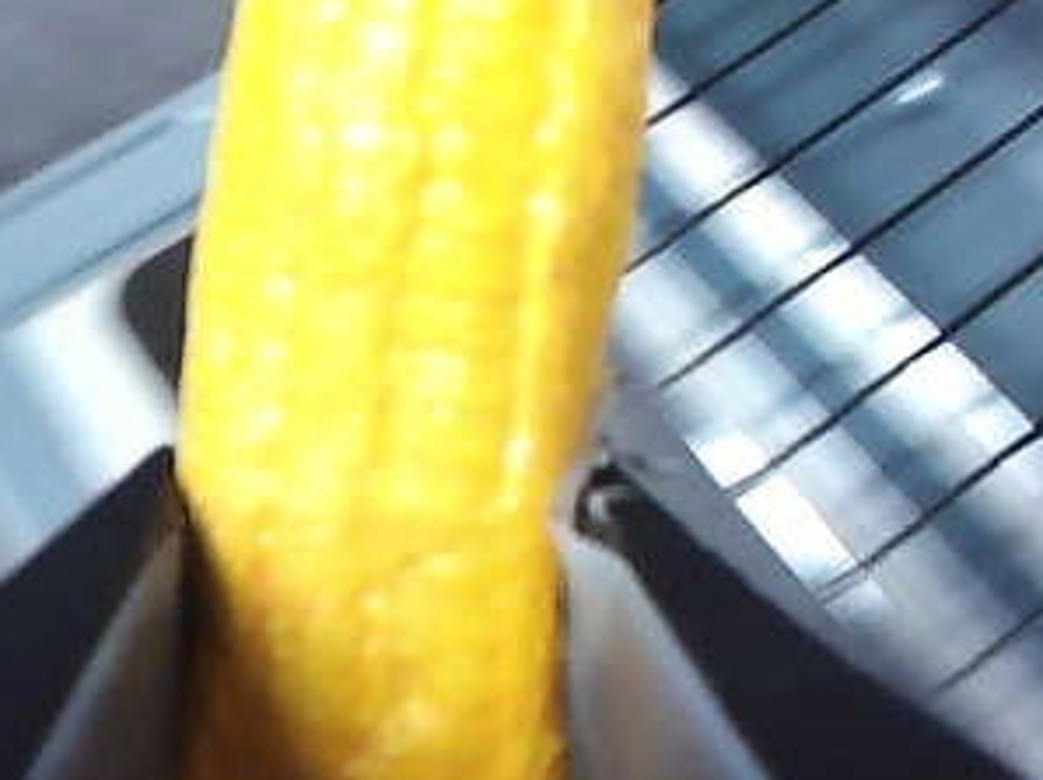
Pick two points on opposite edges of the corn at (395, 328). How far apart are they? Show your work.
True span ≈ 3.1 cm
Edges: (189, 317), (601, 339)
Apparent span = √((601 − 189)² + (339 − 317)²) = 413 px
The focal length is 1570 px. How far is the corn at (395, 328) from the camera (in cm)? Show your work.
Distance = focal length × true span / apparent span = 1570 × 3.1 / 413 = 11.8 cm
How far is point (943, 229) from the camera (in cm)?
37.1
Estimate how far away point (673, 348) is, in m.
0.368
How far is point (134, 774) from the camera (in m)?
0.104
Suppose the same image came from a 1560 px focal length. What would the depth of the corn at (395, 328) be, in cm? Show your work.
Distance = focal length × true span / apparent span = 1560 × 3.1 / 413 = 11.7 cm
